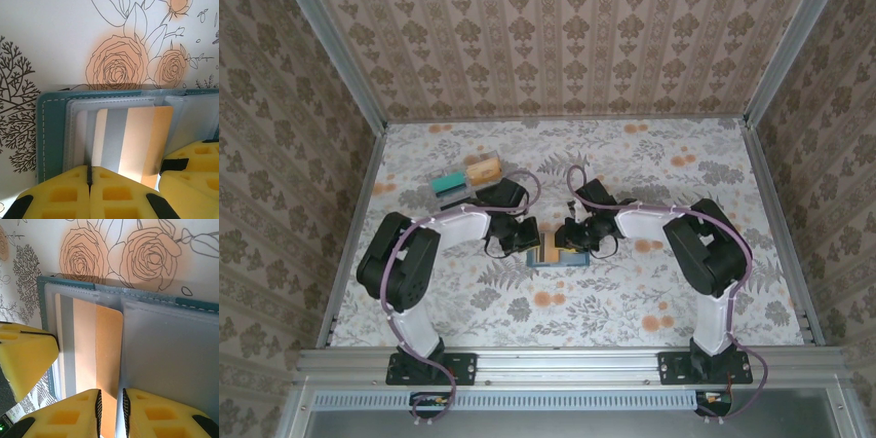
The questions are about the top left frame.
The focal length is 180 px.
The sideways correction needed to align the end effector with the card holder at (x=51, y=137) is 18 mm to the left.
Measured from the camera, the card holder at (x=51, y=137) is 84 mm away.
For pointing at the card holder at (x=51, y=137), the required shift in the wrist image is up.
